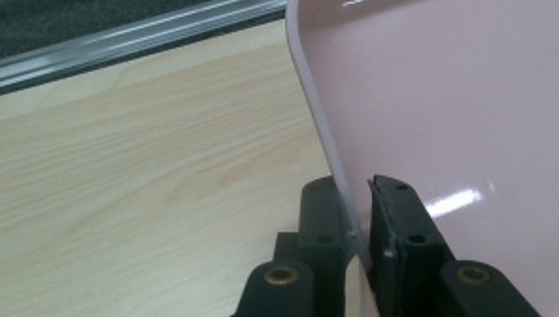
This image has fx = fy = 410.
In terms of distance to the camera, between point (21, 129) and the metal rail at (104, 38) the larger belongs to the metal rail at (104, 38).
The estimated depth of point (112, 125) from the camera is 29.2cm.
Measured from the camera, point (299, 99) is 29.4cm away.
The range from the camera to point (238, 223) is 26.2cm.
In camera coordinates, point (204, 10) has a depth of 111.9cm.
The direct distance between point (204, 10) and the metal rail at (104, 38) works out to 26.3cm.
Of point (116, 302) and point (206, 93), the one farther from the camera is point (206, 93).
